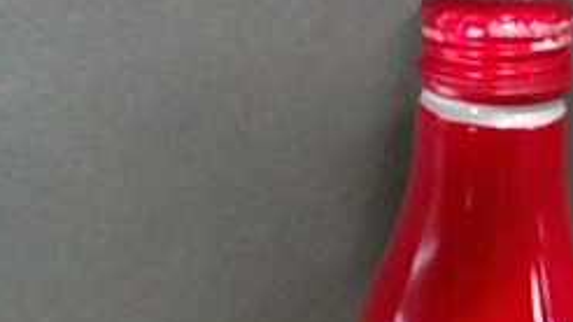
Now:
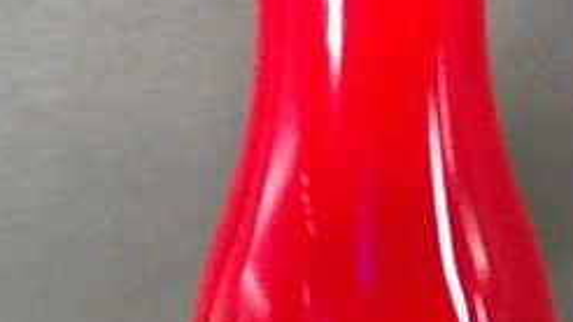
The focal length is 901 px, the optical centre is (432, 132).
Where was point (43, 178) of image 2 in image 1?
[88, 267]
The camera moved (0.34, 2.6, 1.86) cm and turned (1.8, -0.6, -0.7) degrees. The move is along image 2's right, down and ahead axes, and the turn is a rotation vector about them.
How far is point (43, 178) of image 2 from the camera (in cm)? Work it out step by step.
Match in image 1: (88, 267)
Lens distortion: small
Without the rotation = (88, 267) rotated by (-1.8, 0.6, 0.7) degrees = (95, 291)
Shift in y = 291 − 178 = 113 px
Pixels from centre = 291 − 132 = 159 px
Depth = (focal length × move down − pixels from centre × move ahead) / shift = (901 × 2.6 − 159 × 1.86) / 113 = (2342.6 − 295.74) / 113 = 2046.86 / 113 = 18.1 cm
